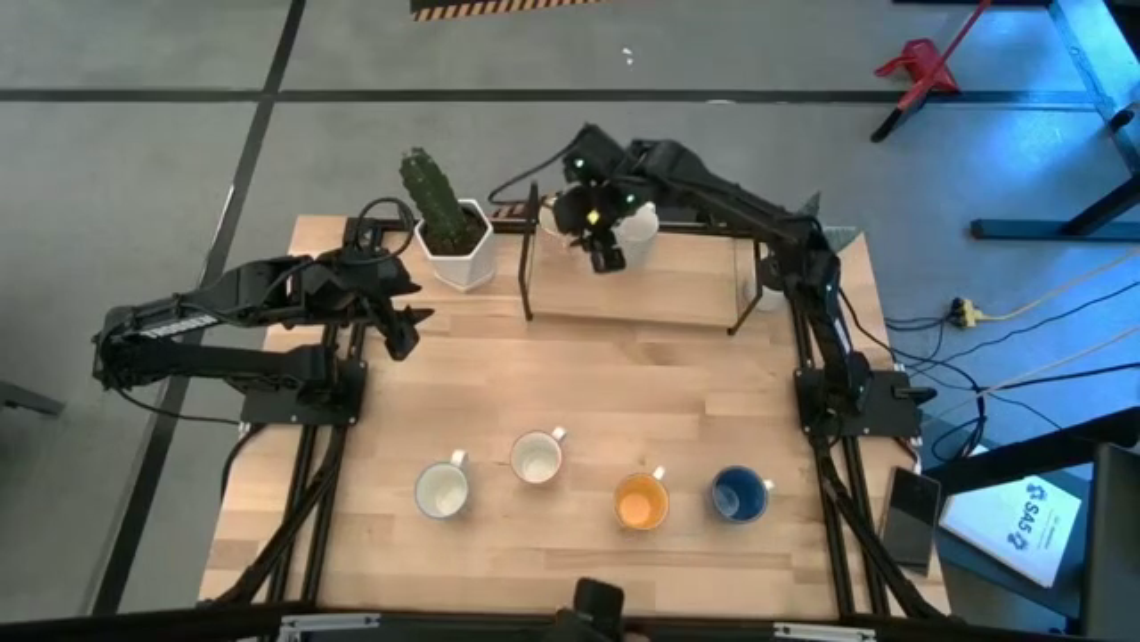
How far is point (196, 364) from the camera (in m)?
0.811
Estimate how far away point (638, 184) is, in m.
0.731
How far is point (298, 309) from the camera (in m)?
0.683
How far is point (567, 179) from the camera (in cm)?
88.0
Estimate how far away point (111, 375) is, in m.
0.727
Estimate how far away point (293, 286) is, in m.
0.695
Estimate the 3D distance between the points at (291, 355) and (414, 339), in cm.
26.6
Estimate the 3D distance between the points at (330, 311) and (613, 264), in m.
0.404
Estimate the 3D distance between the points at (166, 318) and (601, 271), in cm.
56.8
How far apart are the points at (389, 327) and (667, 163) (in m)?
0.441
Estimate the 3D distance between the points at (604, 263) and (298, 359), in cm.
51.4
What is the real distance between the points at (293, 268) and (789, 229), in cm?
62.2
